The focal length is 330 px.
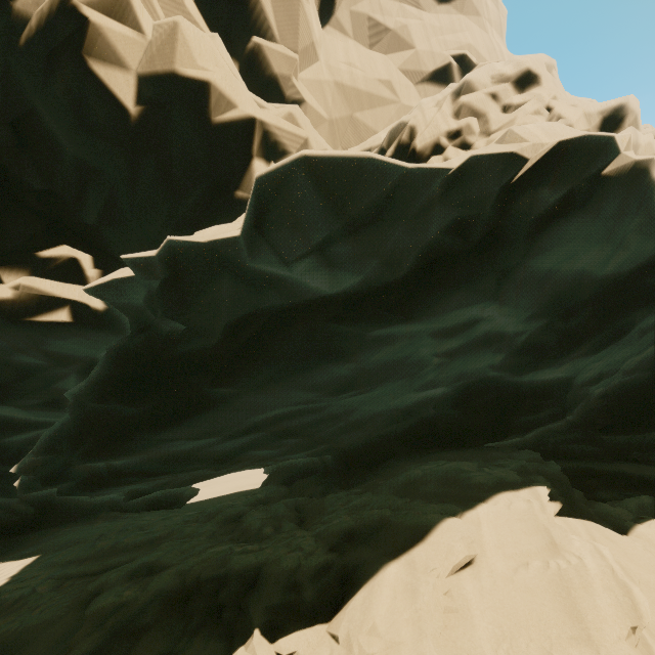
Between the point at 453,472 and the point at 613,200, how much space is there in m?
6.59

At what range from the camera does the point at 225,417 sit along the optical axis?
6270 mm

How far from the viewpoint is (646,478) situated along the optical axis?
12.5 meters

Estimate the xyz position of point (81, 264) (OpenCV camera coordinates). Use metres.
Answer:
(-6.57, -1.68, 8.74)

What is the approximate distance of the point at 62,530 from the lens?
11406 millimetres

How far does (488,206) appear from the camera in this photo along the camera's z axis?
4852 mm

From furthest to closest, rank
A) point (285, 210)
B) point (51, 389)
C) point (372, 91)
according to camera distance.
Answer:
point (372, 91) > point (51, 389) > point (285, 210)

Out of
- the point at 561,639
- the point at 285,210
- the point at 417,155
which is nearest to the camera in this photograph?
the point at 285,210

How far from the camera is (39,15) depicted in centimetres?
809

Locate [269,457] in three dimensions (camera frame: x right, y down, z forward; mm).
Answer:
(-1796, 4053, 10172)

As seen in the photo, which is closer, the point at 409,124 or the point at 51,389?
the point at 409,124

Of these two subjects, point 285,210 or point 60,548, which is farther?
point 60,548

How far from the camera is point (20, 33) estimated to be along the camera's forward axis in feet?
27.4

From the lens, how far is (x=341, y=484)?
12070 millimetres

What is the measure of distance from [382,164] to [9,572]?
45.4ft

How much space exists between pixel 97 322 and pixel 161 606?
705 centimetres

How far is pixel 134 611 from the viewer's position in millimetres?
6012

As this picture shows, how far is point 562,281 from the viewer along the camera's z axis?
7098 mm

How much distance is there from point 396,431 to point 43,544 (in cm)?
1249

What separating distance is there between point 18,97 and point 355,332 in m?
11.1

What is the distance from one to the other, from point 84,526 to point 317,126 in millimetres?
18380

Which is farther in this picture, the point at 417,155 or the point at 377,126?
the point at 377,126

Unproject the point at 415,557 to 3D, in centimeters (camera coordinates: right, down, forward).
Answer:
(149, 390, 556)
